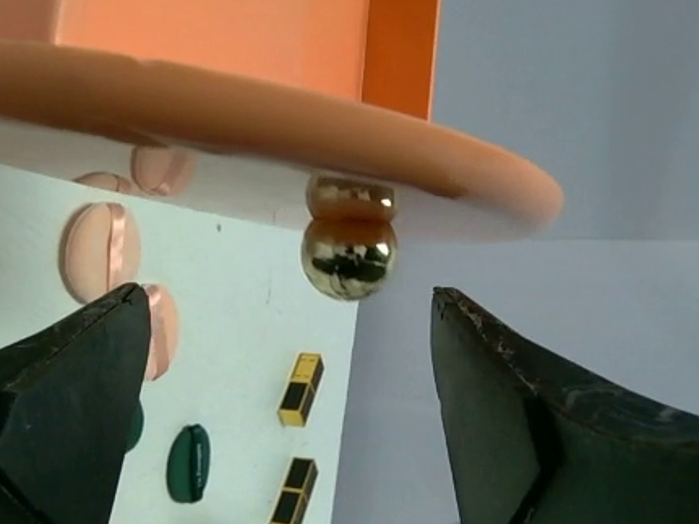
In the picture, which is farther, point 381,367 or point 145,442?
point 381,367

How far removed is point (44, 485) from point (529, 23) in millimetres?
559

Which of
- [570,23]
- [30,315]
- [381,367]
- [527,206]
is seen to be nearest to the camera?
[527,206]

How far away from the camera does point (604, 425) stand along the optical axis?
0.071 m

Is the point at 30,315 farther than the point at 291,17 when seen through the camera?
Yes

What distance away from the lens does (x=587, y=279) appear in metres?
0.864

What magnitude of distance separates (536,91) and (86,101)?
0.620 meters

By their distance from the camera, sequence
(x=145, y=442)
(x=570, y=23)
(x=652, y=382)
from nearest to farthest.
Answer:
(x=145, y=442), (x=570, y=23), (x=652, y=382)

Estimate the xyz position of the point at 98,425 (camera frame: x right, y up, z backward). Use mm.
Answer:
(-45, -29, -113)

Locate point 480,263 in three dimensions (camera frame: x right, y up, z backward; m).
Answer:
(0.184, -0.001, -0.911)

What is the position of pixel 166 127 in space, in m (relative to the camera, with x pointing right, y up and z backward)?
(-0.023, 0.017, -0.077)

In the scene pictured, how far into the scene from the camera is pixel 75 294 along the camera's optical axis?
1.082 feet

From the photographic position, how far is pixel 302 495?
2.016 ft

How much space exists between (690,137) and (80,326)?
2.301ft

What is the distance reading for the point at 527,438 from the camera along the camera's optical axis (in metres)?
0.084

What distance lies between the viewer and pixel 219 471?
500mm

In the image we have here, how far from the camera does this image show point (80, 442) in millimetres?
106

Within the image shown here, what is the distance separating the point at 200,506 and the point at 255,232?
0.737 ft

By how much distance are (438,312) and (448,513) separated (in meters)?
0.712

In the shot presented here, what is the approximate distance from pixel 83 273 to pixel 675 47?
52.2 centimetres

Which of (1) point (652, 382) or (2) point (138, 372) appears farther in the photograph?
(1) point (652, 382)

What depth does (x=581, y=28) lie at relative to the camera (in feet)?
1.819

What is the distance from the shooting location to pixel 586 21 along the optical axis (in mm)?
546
